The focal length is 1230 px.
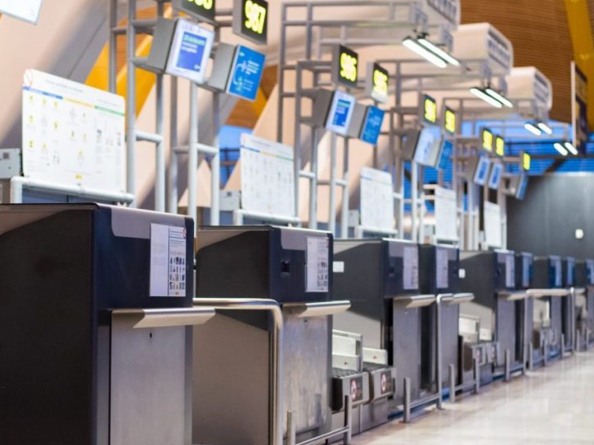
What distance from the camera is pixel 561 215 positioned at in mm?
24803

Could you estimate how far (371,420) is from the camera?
27.8ft

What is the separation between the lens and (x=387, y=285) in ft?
28.4

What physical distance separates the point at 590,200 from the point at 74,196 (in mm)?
18936

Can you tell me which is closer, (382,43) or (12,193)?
(12,193)

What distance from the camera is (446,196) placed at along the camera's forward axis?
17.8 metres

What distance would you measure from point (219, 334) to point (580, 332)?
39.6 ft

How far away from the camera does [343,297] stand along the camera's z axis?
873cm

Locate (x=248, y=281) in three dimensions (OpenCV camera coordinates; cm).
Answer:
(-26, 31, 651)

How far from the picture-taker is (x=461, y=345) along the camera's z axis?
34.7 feet

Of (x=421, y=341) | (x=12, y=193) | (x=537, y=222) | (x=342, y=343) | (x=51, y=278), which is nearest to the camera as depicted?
(x=51, y=278)

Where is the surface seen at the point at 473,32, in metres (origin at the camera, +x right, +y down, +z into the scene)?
(2.32, -2.50, 16.19)

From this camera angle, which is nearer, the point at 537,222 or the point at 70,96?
the point at 70,96

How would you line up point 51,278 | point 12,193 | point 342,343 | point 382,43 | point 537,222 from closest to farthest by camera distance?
point 51,278 < point 12,193 < point 342,343 < point 382,43 < point 537,222

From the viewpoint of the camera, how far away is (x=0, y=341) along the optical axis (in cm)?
468

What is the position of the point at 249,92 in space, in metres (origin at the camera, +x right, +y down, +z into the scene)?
(-0.37, -1.02, 9.75)

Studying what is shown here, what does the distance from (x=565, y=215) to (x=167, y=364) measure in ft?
67.3

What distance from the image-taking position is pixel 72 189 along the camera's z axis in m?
7.02

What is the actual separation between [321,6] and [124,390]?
9190 millimetres

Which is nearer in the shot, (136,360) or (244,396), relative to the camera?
(136,360)

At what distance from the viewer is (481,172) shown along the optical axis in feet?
68.0

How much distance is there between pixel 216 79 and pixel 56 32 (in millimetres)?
2229

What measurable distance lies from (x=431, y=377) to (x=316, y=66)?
397cm
